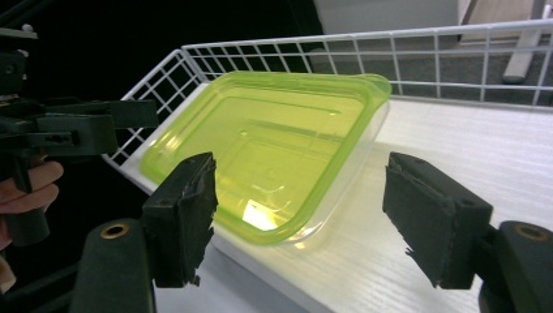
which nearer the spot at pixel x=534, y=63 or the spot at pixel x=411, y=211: the spot at pixel x=411, y=211
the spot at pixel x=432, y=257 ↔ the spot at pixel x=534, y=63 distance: 1568 mm
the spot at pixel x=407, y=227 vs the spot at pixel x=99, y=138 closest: the spot at pixel x=407, y=227
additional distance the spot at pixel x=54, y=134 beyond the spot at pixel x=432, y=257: 94 mm
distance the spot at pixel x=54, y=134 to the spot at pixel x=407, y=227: 189 mm
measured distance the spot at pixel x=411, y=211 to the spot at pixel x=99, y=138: 171 mm
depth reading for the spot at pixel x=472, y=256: 64 mm
